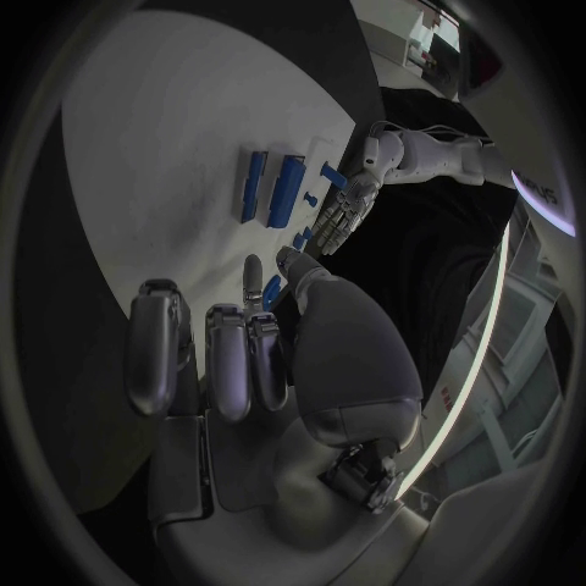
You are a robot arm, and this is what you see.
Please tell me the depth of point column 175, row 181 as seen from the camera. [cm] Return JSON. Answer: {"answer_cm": 7.7}
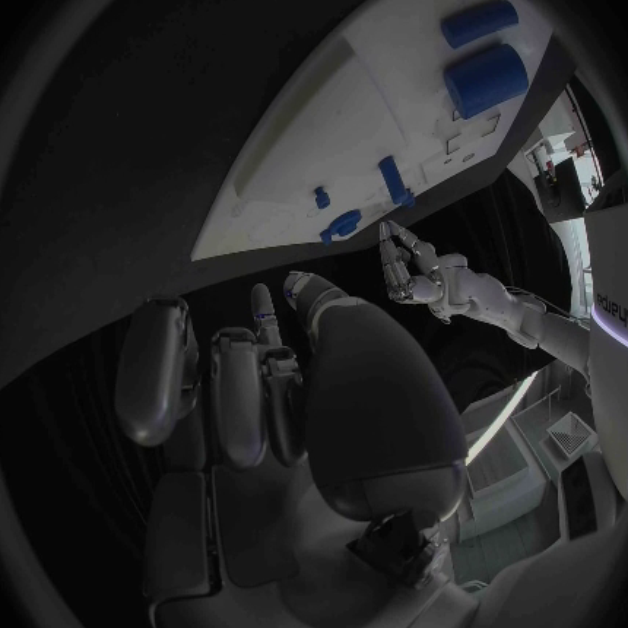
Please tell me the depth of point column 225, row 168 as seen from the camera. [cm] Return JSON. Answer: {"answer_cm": 11.9}
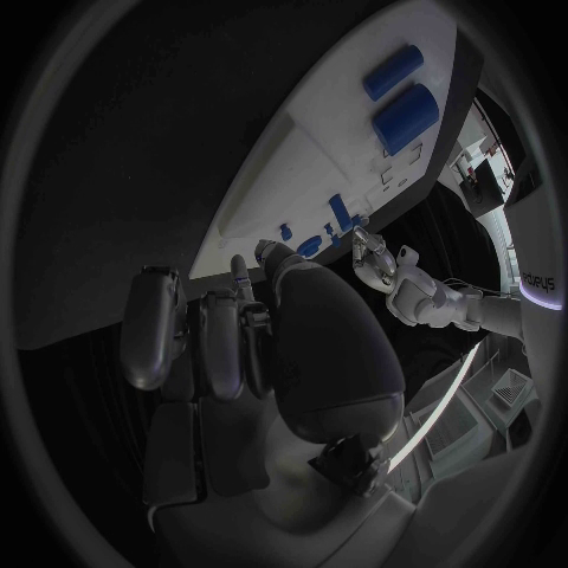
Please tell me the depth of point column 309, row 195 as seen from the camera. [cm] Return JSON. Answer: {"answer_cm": 15.6}
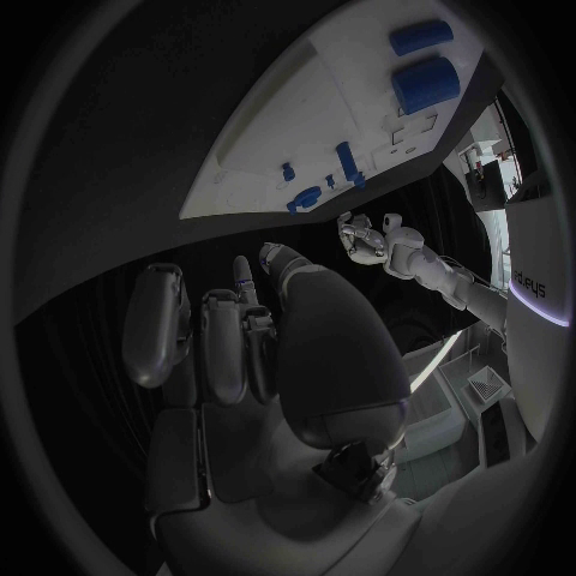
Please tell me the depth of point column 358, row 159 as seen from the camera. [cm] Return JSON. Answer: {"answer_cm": 22.7}
